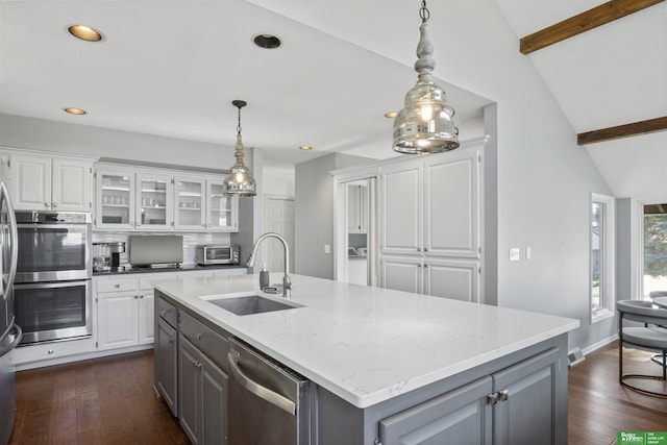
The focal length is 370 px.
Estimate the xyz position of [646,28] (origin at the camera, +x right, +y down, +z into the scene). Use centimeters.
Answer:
(244, -151, 289)

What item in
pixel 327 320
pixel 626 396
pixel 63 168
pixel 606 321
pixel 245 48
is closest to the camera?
pixel 327 320

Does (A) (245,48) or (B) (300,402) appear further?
(A) (245,48)

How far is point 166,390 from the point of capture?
263cm

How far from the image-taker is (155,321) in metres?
2.82

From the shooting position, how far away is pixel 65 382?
3.23 m

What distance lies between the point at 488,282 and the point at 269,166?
4111 millimetres

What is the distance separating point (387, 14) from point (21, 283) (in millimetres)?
3824

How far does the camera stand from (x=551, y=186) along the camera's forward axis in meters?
3.72

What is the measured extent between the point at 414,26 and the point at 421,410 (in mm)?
2313

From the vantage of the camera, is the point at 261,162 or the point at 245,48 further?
the point at 261,162

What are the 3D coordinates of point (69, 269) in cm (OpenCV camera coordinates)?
(-257, 46, 361)

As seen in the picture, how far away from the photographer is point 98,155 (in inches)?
155

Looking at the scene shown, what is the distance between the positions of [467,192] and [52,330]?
4077mm

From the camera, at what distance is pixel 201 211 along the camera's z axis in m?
4.83

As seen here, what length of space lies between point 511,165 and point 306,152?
274 cm

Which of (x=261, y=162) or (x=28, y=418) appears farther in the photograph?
(x=261, y=162)

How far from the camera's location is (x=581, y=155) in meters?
4.20

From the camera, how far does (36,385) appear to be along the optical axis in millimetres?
3184

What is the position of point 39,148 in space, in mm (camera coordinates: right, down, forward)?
(-2880, -724, 3627)

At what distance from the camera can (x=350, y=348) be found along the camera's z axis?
1305 mm

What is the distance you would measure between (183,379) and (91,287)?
2179 mm

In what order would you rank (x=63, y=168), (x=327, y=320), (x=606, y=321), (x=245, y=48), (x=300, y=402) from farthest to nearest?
(x=606, y=321) → (x=63, y=168) → (x=245, y=48) → (x=327, y=320) → (x=300, y=402)
